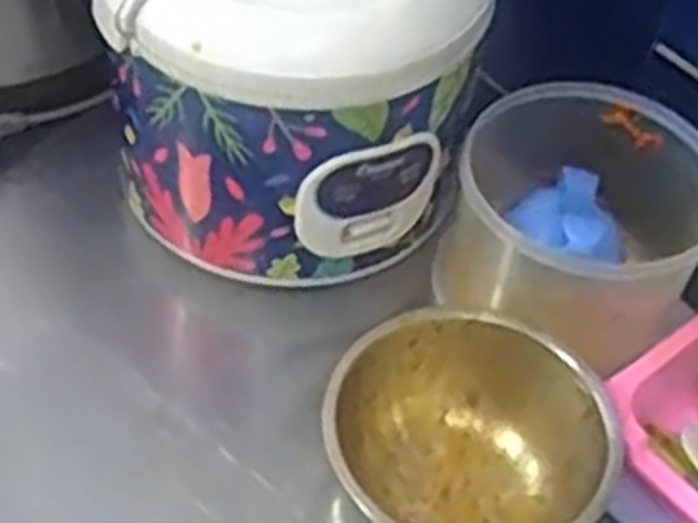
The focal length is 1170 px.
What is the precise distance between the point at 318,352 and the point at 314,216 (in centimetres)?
12.9

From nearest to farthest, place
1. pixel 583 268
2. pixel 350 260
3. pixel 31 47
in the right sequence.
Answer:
pixel 583 268
pixel 350 260
pixel 31 47

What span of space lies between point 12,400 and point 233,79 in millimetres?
342

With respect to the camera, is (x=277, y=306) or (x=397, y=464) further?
(x=277, y=306)

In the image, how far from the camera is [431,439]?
0.78 m

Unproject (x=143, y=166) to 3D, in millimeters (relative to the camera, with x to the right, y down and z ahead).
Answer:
(-142, -66, 799)

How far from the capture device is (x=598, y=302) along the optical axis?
78.0 centimetres

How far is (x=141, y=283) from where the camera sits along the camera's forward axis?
900mm

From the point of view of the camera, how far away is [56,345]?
0.90 meters

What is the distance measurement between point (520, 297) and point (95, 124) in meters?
0.38

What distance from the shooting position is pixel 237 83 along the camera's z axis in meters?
0.70

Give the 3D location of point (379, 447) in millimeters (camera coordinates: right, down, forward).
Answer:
(20, 122, 768)

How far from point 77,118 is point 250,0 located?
267mm

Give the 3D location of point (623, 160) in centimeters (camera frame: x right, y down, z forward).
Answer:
(20.5, -7.5, 89.1)

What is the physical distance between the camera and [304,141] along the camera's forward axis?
72.4 centimetres

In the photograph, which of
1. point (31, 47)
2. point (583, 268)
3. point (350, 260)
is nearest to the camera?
point (583, 268)

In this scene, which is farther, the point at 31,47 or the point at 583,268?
the point at 31,47

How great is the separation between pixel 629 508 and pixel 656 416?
8.9cm

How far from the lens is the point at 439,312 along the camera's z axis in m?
0.78

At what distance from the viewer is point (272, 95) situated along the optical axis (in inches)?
27.72

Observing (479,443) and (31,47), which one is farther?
(31,47)

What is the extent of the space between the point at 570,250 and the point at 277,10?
0.770 ft

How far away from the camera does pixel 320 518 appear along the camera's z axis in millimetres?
816
